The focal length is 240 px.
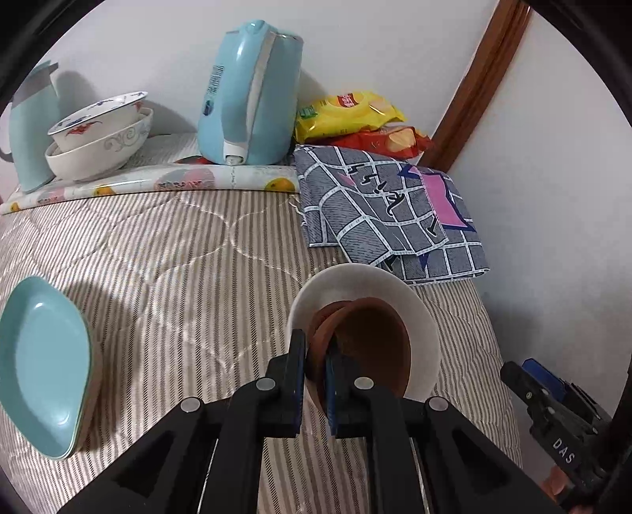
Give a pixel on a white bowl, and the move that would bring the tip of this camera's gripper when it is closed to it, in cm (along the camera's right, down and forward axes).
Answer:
[418, 312], offset (8.9, -0.4, 5.8)

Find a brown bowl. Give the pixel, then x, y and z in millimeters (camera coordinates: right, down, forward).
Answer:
[375,348], at (37, 42, 132)

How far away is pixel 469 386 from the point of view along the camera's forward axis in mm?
220

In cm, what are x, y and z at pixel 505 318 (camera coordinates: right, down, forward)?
(37.3, 8.4, 35.6)

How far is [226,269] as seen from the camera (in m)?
0.226

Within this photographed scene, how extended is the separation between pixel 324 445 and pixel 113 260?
26.8 cm

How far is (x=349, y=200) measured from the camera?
22.7 centimetres

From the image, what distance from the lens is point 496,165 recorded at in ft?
1.147

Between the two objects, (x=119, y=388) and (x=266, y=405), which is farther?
(x=119, y=388)

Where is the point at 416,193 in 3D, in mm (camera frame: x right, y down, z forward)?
(140, -111, 293)

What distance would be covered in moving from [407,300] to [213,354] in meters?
0.167

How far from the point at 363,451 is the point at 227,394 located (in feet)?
0.401

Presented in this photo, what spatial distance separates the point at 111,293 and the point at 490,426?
1.462 ft

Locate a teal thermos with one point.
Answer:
(28, 126)

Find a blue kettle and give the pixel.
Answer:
(252, 94)

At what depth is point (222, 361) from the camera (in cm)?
17.8

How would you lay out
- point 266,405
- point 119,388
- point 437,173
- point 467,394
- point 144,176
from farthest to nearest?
point 437,173 > point 144,176 > point 467,394 > point 119,388 > point 266,405

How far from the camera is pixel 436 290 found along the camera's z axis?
28.7 cm

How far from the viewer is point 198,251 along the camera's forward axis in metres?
0.229

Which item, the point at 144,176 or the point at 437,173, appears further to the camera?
the point at 437,173

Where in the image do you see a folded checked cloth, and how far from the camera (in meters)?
[390,213], 0.279 meters

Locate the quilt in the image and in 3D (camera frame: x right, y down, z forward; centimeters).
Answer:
(166, 260), at (-14.7, -1.5, 21.2)

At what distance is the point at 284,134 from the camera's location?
0.298 metres
